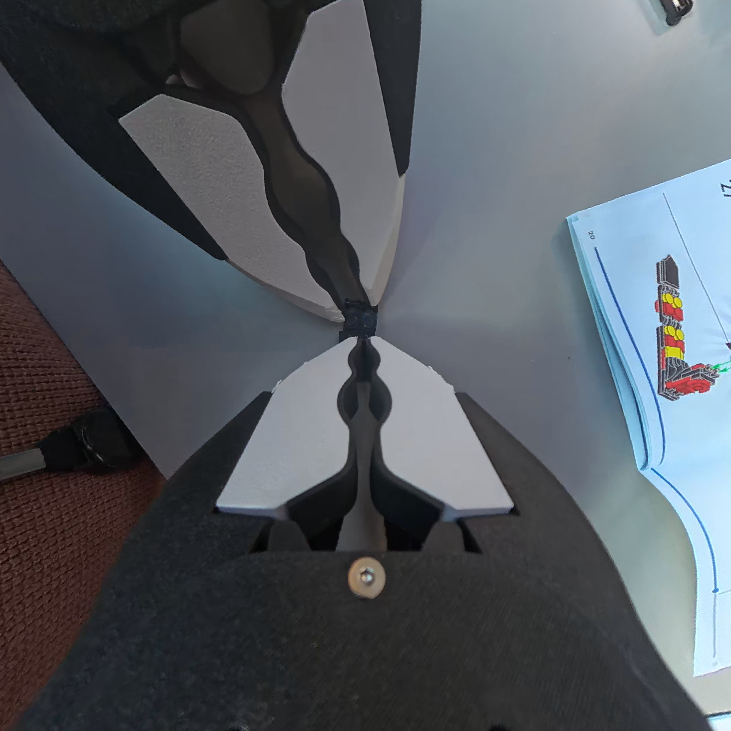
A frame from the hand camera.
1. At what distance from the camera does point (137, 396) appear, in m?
0.154 m
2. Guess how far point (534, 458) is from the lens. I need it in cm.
7.5 cm
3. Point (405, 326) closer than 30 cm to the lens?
Yes
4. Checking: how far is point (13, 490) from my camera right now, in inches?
4.6 in
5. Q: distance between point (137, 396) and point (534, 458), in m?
0.175 m
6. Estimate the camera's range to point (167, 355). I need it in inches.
6.0 in
